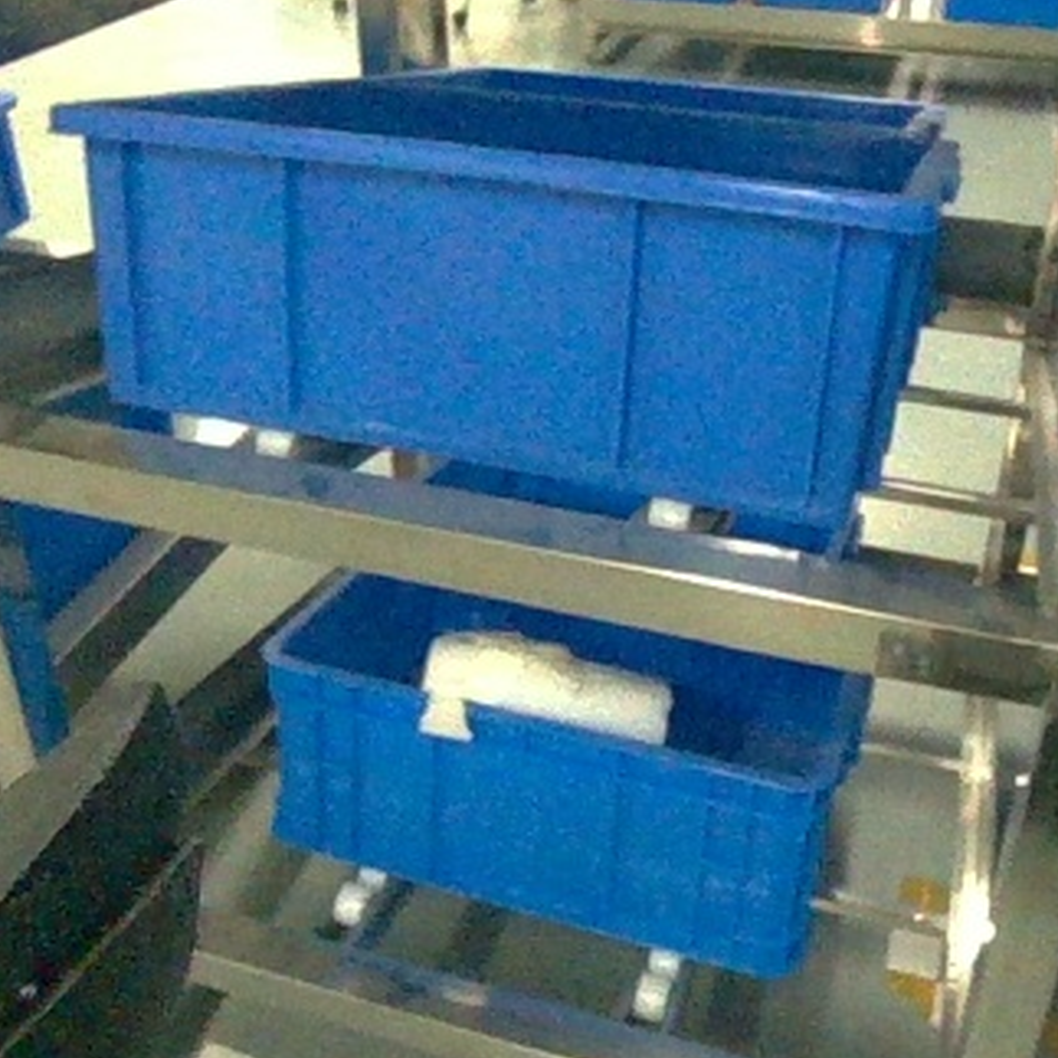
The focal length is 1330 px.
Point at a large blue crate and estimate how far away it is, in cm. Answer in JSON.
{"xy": [614, 296], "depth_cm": 65.6}
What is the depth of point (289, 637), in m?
0.999
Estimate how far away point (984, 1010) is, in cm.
73.5
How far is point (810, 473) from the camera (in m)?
0.662
